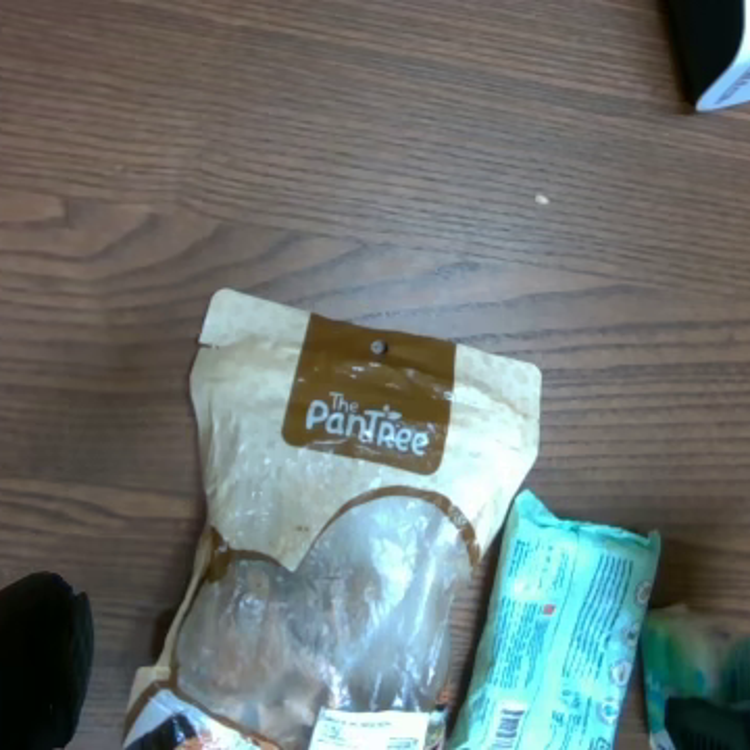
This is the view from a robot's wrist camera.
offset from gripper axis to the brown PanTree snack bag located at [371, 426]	1.4 cm to the left and 7.3 cm down
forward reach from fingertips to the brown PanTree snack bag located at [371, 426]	17.8 cm
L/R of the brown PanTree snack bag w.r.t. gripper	Left
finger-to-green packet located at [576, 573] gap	23.0 cm
